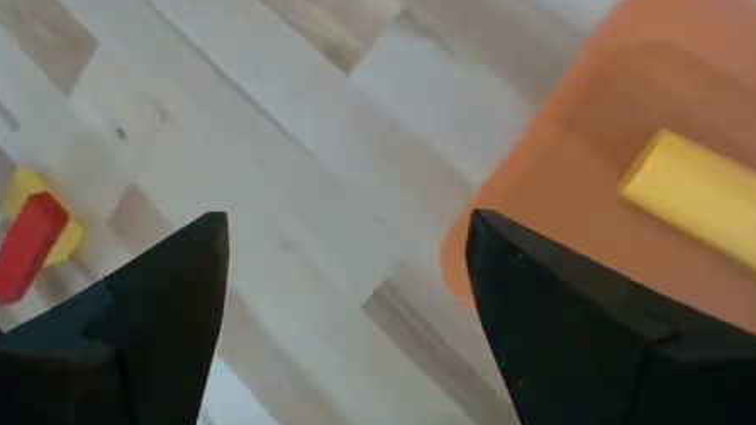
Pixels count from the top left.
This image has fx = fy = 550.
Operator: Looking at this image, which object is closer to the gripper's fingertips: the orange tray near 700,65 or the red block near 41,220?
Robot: the orange tray
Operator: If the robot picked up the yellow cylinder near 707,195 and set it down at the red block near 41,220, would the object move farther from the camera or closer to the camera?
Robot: farther
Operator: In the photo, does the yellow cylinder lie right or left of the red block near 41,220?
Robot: right
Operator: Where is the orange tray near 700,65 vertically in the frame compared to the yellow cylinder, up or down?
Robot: up
